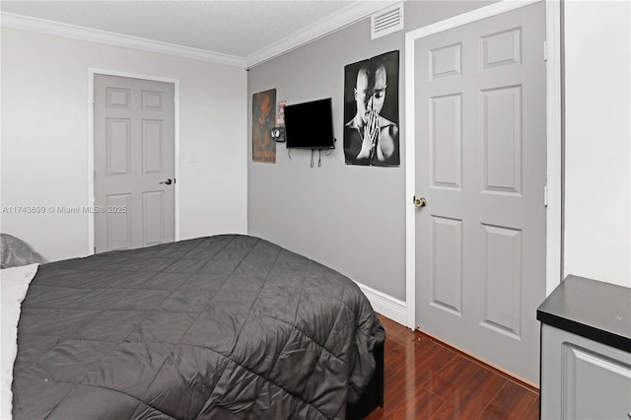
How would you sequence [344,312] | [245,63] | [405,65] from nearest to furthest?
[344,312], [405,65], [245,63]

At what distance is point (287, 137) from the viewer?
12.5ft

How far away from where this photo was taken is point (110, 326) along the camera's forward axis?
4.15ft

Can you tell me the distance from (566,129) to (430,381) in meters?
1.46

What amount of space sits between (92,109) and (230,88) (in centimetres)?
158

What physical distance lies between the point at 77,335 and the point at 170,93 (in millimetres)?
3561

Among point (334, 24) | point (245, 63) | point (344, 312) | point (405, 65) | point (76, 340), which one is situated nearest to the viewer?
point (76, 340)

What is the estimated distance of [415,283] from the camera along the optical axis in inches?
104

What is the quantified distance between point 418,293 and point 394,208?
0.64 meters

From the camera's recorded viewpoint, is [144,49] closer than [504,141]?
No

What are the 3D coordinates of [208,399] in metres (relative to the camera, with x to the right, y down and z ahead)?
(-0.33, 0.58, 1.11)

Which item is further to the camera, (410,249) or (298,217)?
(298,217)

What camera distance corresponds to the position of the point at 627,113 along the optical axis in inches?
50.5

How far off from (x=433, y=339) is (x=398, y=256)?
0.62 m

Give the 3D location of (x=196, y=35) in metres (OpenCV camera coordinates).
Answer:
(-1.22, -1.79, 3.75)

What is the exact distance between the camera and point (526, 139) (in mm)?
1967

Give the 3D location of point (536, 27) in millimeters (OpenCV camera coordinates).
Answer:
(1148, -948, 1892)

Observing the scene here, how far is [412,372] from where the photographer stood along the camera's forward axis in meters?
2.14

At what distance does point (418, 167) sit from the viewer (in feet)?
8.45

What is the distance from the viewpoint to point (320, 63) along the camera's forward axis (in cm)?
343

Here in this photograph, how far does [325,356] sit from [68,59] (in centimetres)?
382

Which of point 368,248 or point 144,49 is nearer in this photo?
point 368,248

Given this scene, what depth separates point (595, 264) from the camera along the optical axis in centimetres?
139
